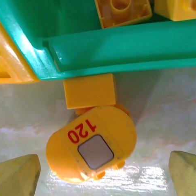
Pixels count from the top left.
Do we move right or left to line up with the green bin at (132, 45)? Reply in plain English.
For alignment with the green bin at (132, 45), the direction of travel is right.

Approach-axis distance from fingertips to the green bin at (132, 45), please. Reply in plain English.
The along-axis distance from the fingertips to the green bin at (132, 45) works out to 0.7 inches.

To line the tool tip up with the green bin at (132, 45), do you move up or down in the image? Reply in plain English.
Seen from the hand camera, aiming at the green bin at (132, 45) calls for a shift up.

